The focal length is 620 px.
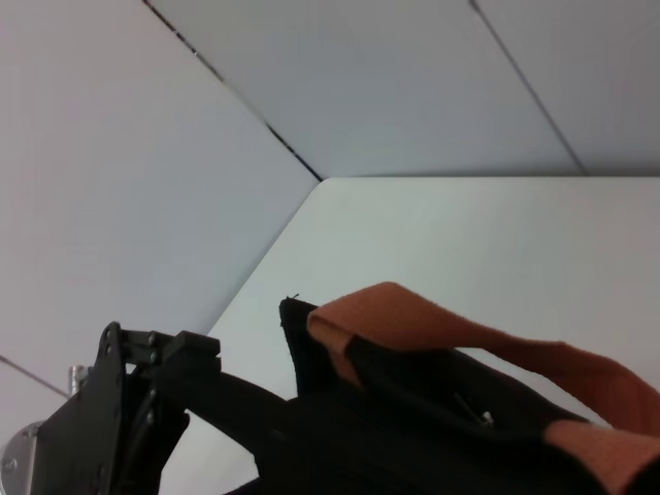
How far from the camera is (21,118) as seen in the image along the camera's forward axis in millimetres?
631

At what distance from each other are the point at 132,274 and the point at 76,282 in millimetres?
59

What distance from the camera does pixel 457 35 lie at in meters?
0.436

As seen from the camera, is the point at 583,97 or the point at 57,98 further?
the point at 57,98

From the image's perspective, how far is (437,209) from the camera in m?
0.597

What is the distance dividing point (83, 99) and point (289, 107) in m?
0.215

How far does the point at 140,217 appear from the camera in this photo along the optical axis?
711mm

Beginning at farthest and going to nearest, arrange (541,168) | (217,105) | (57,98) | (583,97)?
(217,105) → (57,98) → (541,168) → (583,97)

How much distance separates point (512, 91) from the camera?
0.457 meters

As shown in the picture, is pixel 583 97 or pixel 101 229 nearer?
pixel 583 97

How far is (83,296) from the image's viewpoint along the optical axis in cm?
68.9

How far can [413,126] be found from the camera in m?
0.578

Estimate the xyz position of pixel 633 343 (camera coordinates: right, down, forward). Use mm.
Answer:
(175, 56, 372)

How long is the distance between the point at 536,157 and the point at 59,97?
0.475m

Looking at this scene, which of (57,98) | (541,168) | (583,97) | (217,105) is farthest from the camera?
(217,105)

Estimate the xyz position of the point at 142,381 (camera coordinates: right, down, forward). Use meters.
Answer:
(-0.076, 0.052, 0.247)

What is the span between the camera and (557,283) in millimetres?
440

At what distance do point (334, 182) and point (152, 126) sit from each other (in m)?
0.227

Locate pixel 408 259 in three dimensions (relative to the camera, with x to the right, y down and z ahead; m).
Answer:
(0.066, 0.009, 0.576)

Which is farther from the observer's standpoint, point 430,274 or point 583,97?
point 430,274

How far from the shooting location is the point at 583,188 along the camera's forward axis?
0.482 metres

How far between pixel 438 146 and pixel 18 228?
1.416ft

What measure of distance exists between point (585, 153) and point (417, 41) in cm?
15.1
